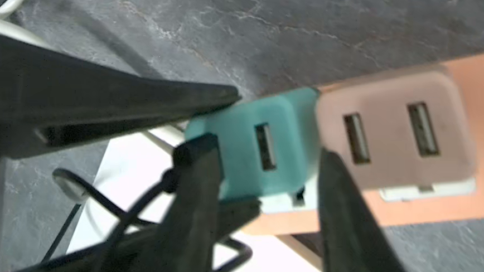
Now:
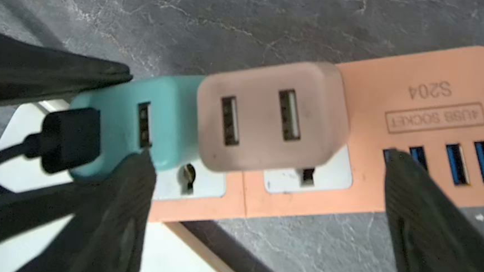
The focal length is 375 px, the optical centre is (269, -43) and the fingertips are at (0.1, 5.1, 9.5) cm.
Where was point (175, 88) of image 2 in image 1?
[291, 107]
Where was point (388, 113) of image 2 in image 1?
out of view
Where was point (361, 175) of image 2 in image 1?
out of view
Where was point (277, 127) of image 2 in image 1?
[411, 143]
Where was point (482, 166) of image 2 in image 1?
out of view
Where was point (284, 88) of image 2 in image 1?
[412, 101]
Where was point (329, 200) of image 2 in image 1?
[454, 206]
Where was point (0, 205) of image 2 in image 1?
[157, 243]
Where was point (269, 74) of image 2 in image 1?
[392, 88]
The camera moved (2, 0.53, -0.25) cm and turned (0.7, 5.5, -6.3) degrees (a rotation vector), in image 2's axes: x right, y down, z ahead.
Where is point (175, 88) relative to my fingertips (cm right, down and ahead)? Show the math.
In image 1: (291, 107)
Lens distortion: small
With the camera's turn undone = (291, 107) rotated by (-0.7, -5.5, 6.3) degrees = (238, 112)
Shift in x = 238 - 175 = 63 px
Pixels from centre = 238 - 269 = -31 px
Depth = (focal length × move right - pixels from centre × move ahead) / shift = (375 × 2 - (-31) × (-0.25)) / 63 = (750 - 7.75) / 63 = 742.25 / 63 = 11.8 cm
Right of the camera ≈ -2.9 cm
Down from the camera ≈ 3.9 cm
From the fingertips = (right, down, depth) - fingertips = (-2.9, 3.9, 11.8) - (0.1, 5.1, 9.5) = (-3.0, -1.2, 2.3) cm
Would the fingertips close on that exact spot? no
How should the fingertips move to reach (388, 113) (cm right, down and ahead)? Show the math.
In image 1: out of view, so can't triangulate
Estimated depth ≈ 14.2 cm
Right of the camera ≈ 4.5 cm
Down from the camera ≈ 5.5 cm
From the fingertips = (right, down, depth) - fingertips = (4.5, 5.5, 14.2) - (0.1, 5.1, 9.5) = (4.4, 0.4, 4.7) cm
Would the fingertips close on that exact spot? no
